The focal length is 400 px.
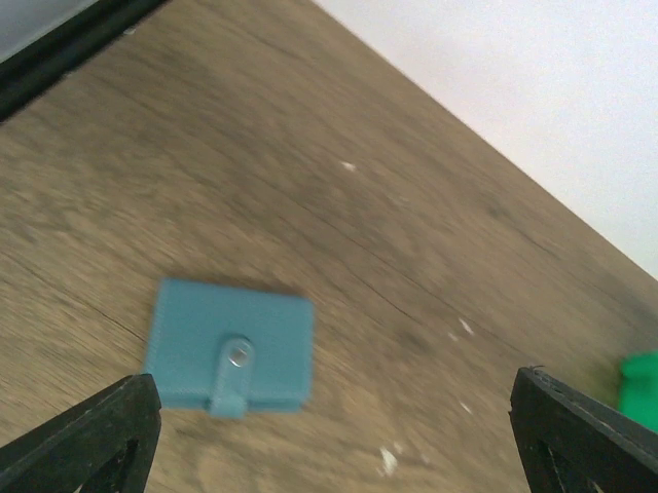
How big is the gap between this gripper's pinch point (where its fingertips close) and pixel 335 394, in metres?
0.212

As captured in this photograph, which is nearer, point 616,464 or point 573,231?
point 616,464

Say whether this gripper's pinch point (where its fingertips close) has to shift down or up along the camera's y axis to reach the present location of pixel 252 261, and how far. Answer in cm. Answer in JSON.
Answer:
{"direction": "up", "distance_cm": 2.6}

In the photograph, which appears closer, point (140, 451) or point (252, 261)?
point (140, 451)

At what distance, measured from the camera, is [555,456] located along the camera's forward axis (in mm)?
79

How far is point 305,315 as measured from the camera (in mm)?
287

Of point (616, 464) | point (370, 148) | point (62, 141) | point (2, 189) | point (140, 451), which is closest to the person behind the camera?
point (616, 464)

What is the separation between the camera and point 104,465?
3.08 inches

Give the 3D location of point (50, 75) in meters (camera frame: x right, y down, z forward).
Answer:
(-0.216, -0.134, 0.305)

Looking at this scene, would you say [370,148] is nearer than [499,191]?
Yes

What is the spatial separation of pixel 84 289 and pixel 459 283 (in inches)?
12.08

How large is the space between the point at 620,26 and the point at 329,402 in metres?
0.402

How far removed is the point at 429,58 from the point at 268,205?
10.25 inches

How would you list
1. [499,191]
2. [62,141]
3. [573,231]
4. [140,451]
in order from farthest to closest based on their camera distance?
[573,231] → [499,191] → [62,141] → [140,451]

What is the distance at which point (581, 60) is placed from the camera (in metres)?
0.381

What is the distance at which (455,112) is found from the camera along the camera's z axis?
47.5 cm

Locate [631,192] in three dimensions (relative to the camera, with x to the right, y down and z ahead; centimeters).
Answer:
(34.6, -6.7, 46.2)

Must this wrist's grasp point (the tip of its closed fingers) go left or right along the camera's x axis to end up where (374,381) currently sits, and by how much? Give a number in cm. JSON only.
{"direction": "right", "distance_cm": 3.2}

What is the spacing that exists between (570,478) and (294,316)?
0.711 feet

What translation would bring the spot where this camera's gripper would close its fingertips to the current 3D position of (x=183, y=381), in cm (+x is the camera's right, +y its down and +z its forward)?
(-8.9, 4.3, 14.1)

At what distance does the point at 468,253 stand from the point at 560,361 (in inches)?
5.77

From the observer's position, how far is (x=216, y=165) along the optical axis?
31.8 cm

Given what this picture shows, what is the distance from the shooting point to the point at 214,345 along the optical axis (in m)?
0.251

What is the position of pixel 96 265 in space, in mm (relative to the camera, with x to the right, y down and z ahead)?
(-152, 10, 256)

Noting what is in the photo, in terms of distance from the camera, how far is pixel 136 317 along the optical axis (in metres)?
0.256

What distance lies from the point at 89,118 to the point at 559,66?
421 mm

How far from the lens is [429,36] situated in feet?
1.377
